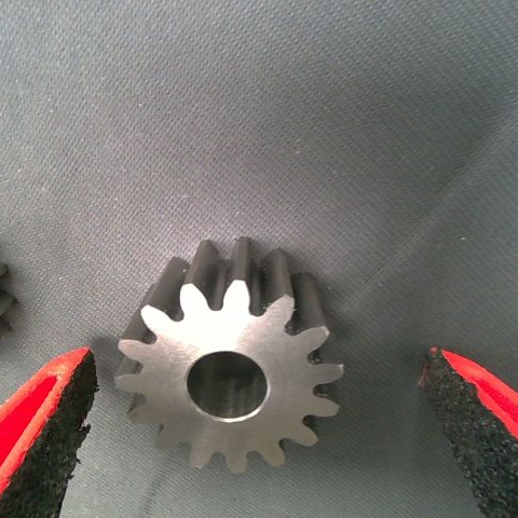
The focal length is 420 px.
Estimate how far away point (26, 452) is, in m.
0.06
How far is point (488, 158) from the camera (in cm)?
7.9
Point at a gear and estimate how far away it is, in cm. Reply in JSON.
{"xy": [198, 351], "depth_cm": 7.2}
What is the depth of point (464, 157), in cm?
7.9
